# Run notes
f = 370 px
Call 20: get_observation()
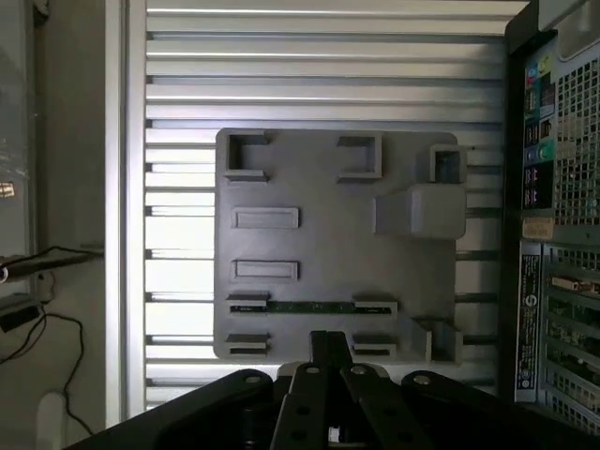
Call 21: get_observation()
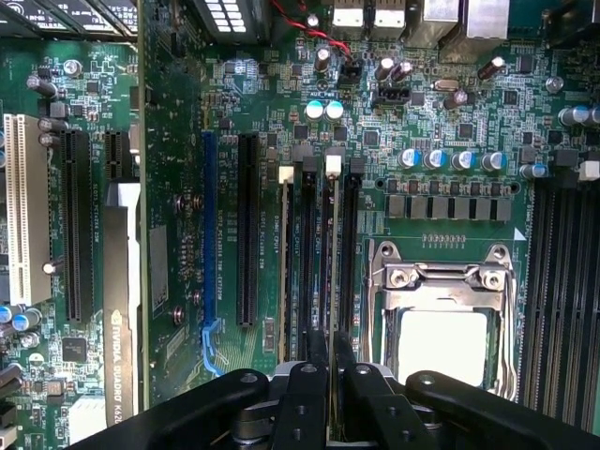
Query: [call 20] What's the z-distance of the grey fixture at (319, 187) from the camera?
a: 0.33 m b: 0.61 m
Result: a
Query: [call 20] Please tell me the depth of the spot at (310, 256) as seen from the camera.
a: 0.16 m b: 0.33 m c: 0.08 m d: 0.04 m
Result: b
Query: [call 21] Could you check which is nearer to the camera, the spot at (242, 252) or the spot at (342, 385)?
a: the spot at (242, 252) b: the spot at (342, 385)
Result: b
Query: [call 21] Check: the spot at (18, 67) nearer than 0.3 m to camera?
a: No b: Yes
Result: b
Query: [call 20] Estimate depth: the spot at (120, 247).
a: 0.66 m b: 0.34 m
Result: b
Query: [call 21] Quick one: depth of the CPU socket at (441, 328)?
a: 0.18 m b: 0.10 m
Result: a
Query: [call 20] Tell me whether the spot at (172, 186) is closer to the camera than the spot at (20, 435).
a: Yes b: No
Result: a
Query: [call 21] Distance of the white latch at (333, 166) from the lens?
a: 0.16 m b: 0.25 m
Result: a
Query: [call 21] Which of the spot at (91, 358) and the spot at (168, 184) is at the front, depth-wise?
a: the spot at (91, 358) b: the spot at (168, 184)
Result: b
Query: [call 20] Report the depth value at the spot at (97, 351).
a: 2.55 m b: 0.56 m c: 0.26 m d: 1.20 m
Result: d
